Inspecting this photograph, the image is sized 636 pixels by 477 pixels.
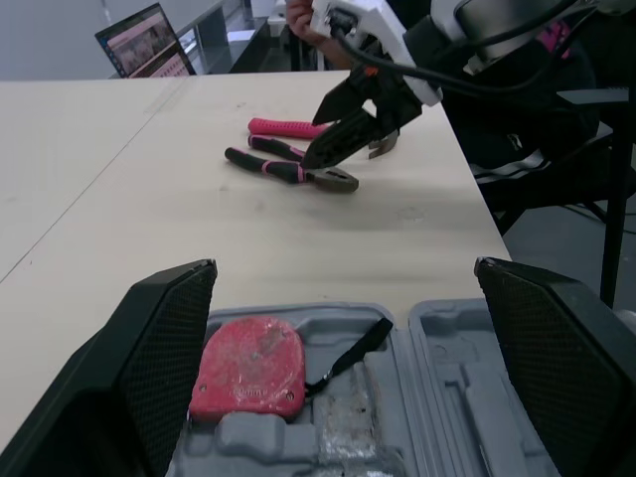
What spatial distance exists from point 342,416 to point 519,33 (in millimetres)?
249

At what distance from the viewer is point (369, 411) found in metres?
0.198

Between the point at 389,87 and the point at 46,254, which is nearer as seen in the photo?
the point at 389,87

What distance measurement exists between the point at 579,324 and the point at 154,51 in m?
1.082

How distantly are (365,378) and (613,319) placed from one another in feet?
0.533

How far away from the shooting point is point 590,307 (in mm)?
67

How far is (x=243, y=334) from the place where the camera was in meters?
0.232

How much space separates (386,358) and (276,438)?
7.3 centimetres

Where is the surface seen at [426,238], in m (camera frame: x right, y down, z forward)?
(0.089, -0.001, 0.309)

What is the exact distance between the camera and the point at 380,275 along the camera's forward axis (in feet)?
0.921

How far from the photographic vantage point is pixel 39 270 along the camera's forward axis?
316mm

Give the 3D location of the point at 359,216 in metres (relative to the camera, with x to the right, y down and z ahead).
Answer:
(0.038, -0.021, 0.337)

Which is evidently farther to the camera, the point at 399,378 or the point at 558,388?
the point at 399,378

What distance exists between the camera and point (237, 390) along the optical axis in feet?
0.673

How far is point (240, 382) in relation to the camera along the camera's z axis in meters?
0.209

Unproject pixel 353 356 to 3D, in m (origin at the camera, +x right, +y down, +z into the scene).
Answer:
(0.022, 0.066, 0.220)

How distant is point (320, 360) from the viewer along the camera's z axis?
22.7 cm

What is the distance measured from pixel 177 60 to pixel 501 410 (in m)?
1.099

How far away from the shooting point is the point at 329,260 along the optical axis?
29.7 cm

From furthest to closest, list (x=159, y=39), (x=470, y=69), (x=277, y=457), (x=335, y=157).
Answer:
1. (x=159, y=39)
2. (x=335, y=157)
3. (x=470, y=69)
4. (x=277, y=457)

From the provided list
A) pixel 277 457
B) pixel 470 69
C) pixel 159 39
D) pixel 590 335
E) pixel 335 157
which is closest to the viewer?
pixel 590 335

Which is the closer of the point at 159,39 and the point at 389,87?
the point at 389,87

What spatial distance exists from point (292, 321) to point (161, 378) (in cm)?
18.0
